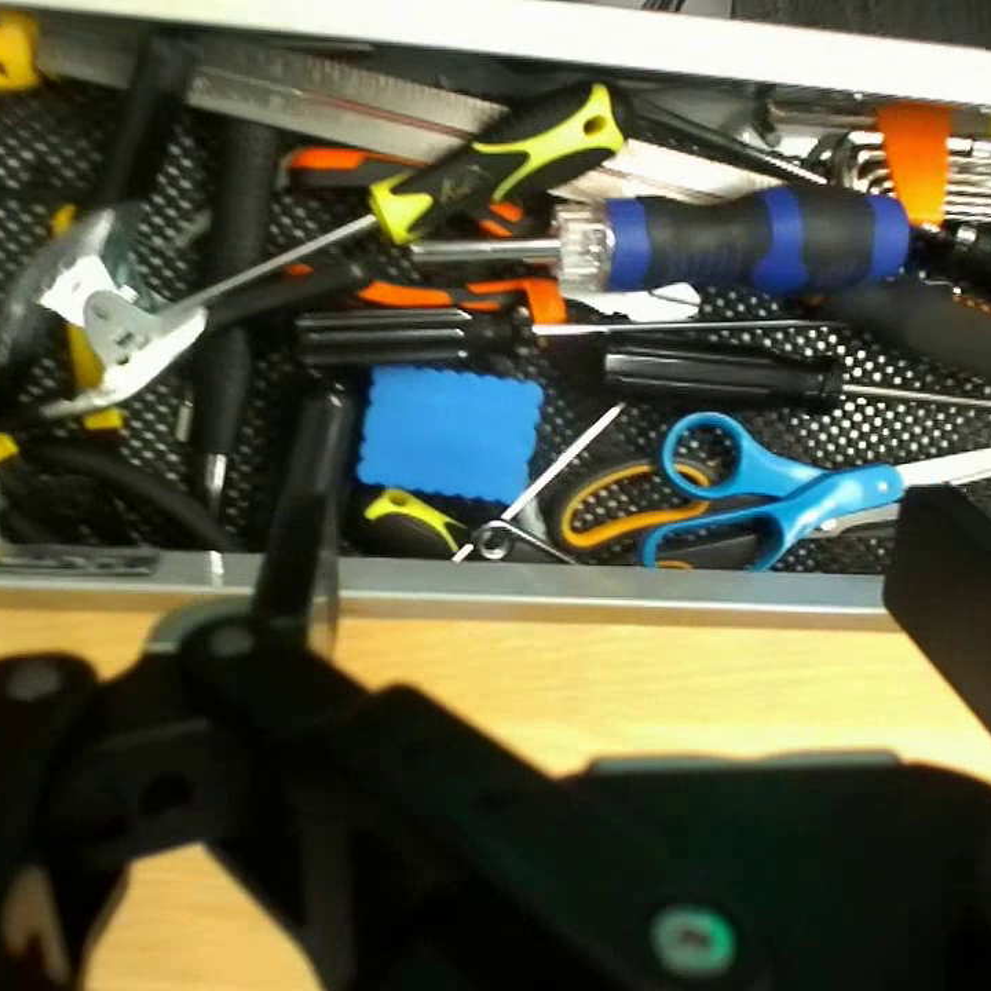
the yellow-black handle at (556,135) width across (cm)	2.8
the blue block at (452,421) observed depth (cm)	43.0
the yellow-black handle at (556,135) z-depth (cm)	38.4
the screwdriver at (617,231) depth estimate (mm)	394
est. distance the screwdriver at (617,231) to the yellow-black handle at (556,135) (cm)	4.3
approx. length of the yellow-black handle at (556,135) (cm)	10.4
